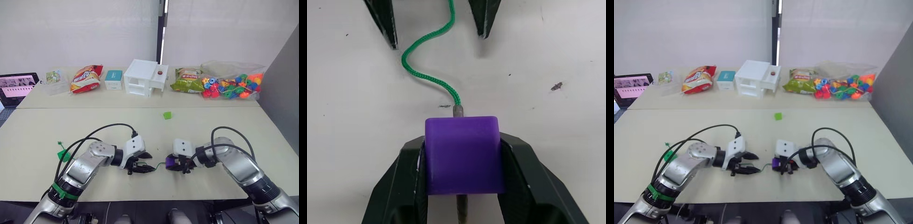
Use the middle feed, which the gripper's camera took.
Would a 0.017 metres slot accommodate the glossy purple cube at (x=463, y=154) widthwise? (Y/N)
N
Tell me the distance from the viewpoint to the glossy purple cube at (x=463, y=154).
7.8 centimetres
